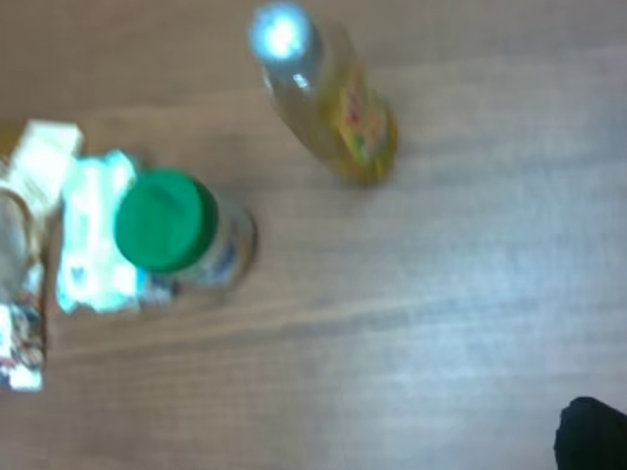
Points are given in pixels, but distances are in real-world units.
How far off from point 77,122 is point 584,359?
0.438 metres

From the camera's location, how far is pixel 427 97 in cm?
41.5

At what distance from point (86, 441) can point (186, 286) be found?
0.141 meters

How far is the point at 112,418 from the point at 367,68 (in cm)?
32.4

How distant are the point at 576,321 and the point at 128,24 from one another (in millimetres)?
435

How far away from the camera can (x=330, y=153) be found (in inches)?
14.12

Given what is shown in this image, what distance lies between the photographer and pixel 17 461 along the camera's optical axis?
46.3 centimetres

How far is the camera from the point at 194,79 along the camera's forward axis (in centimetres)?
48.4

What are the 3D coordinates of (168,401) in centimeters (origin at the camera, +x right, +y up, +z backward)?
(-10.6, -12.2, -43.1)

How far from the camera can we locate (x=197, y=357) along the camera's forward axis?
0.430 m

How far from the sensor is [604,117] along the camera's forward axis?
37.5cm

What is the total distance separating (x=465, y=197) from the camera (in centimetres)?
39.2

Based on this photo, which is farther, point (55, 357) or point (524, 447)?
point (55, 357)

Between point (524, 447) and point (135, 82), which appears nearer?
point (524, 447)

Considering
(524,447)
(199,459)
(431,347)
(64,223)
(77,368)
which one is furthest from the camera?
(64,223)

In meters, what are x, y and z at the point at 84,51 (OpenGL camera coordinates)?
(-0.214, 0.171, -0.532)

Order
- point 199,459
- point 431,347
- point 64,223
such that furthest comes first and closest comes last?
1. point 64,223
2. point 199,459
3. point 431,347

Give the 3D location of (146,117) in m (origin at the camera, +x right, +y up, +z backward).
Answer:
(-0.142, 0.100, -0.492)

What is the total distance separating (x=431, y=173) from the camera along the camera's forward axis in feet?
1.321

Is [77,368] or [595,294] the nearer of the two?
[595,294]

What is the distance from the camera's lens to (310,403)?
39.7cm

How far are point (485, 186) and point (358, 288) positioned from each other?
0.107 metres

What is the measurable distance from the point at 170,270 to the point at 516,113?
245 millimetres
